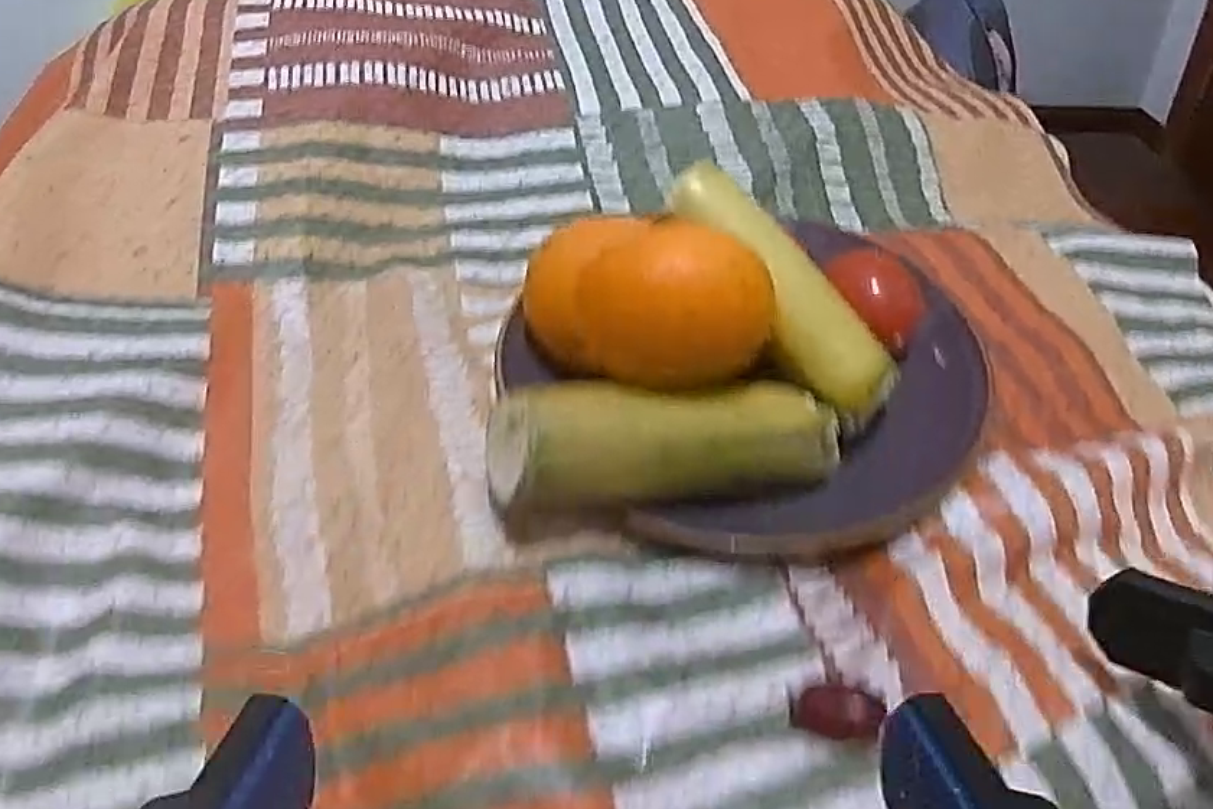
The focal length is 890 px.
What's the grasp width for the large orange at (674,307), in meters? 0.061 m
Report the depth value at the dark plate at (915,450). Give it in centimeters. 31.3 cm
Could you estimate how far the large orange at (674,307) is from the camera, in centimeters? 26.0 cm
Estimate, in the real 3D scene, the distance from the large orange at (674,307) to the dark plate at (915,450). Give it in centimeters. 11.6 cm
